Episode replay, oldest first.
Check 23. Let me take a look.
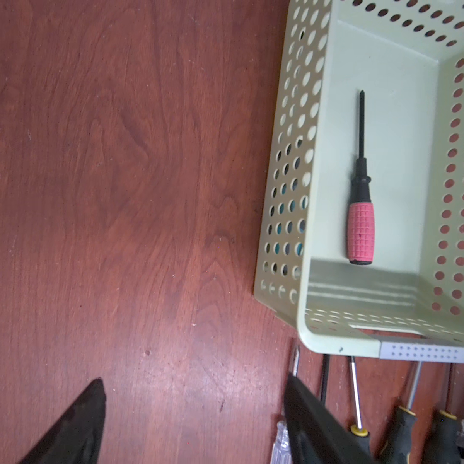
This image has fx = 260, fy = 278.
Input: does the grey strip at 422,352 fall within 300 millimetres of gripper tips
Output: Yes
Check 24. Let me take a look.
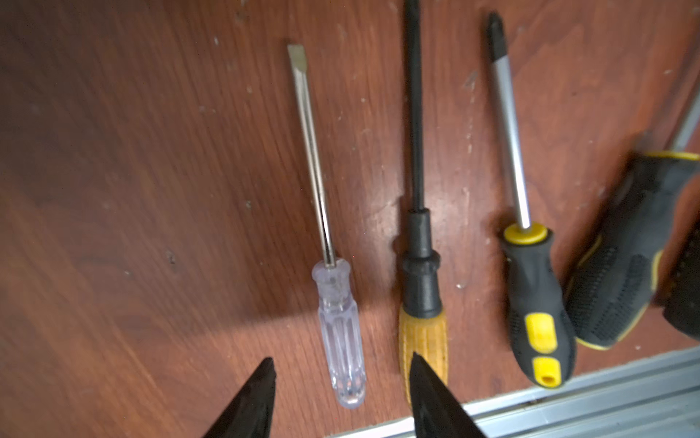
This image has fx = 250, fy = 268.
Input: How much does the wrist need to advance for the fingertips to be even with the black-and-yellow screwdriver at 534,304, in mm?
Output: 18
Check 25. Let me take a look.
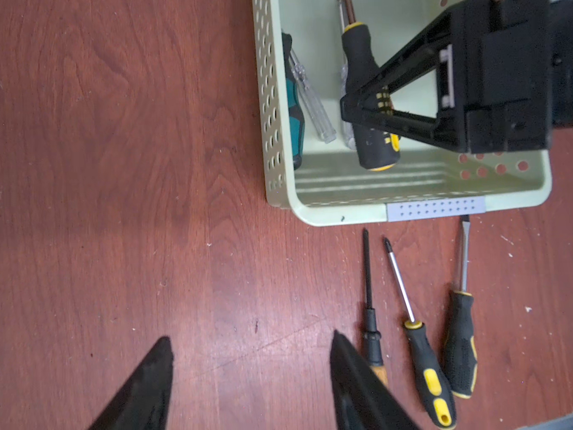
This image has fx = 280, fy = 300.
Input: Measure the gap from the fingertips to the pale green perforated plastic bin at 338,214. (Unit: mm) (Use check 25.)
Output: 95
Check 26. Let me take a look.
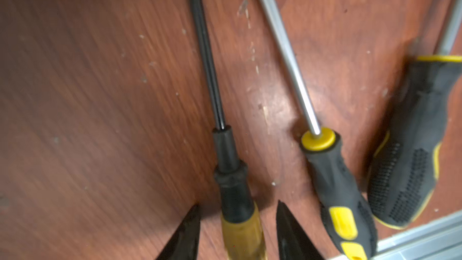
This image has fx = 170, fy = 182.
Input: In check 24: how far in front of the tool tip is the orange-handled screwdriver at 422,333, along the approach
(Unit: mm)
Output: 12
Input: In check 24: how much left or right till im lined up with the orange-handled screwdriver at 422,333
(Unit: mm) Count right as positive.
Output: 32
